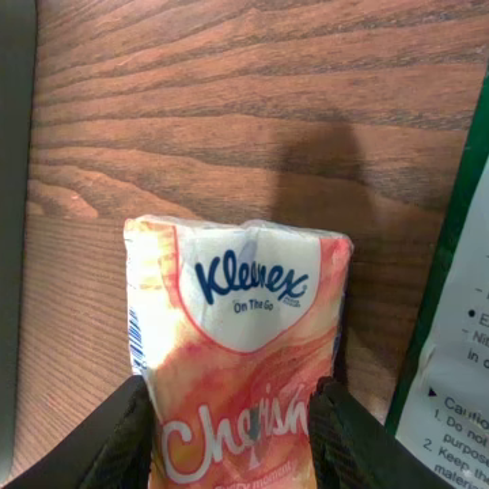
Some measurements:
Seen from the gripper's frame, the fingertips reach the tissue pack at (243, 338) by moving 0.4 cm right, 1.9 cm up and 0.3 cm back.
